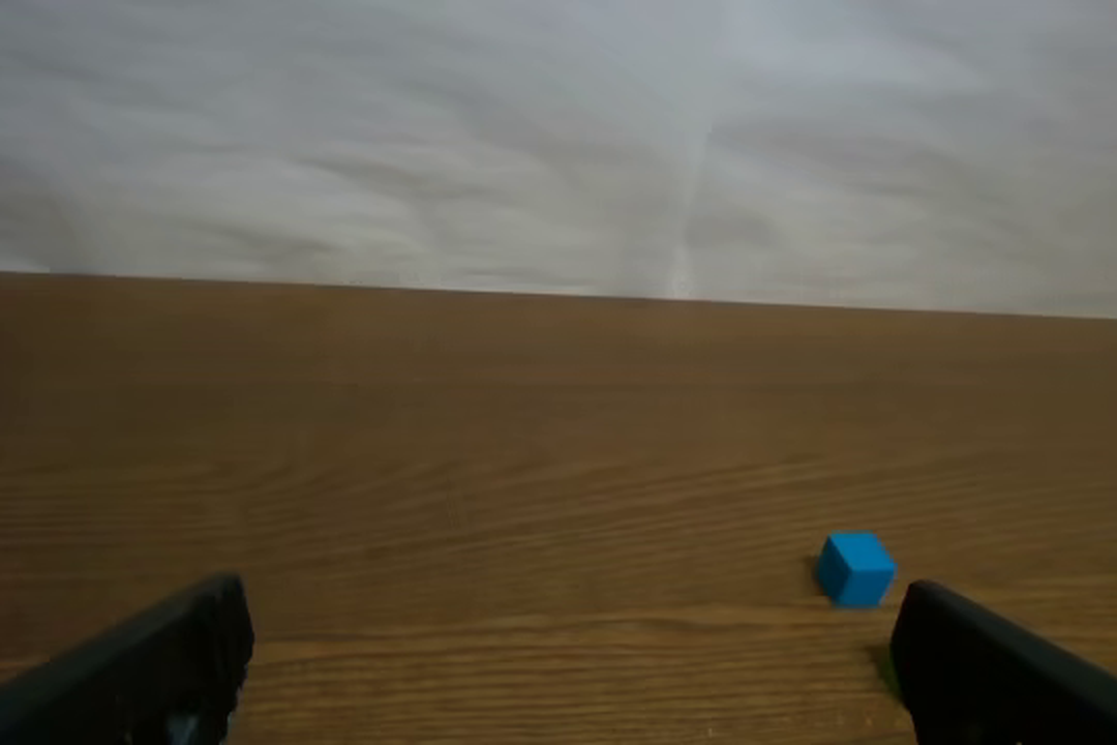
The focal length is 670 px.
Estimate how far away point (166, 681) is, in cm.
8.1
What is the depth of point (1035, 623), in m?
0.354
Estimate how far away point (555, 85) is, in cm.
56.1
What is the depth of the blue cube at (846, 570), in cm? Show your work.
Real span: about 3.7 cm
Edges: (818, 570), (894, 570)
Apparent span = 894 - 818 = 76 px
Distance = focal length * real span / apparent span = 670 * 3.7 / 76 = 32.6 cm
